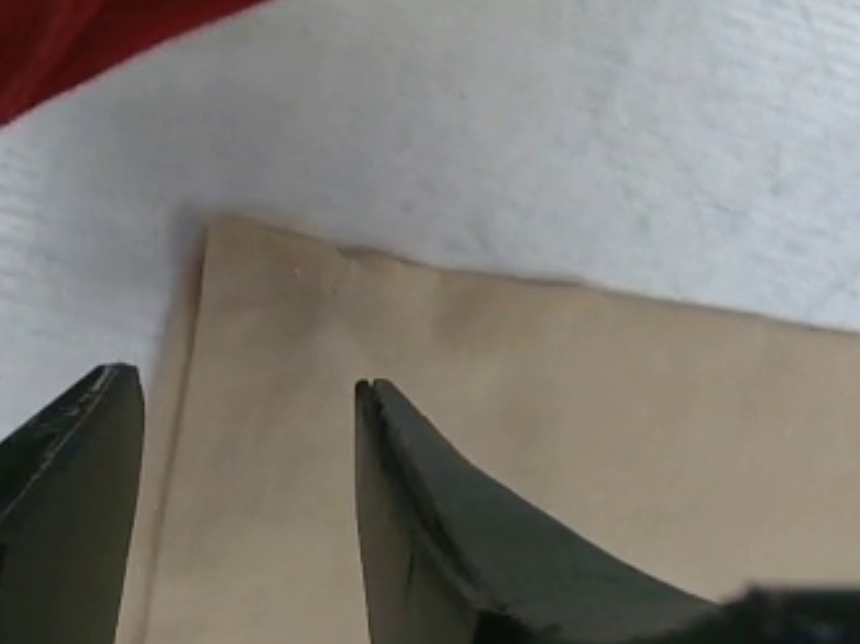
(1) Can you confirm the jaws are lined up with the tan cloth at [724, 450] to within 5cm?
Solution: no
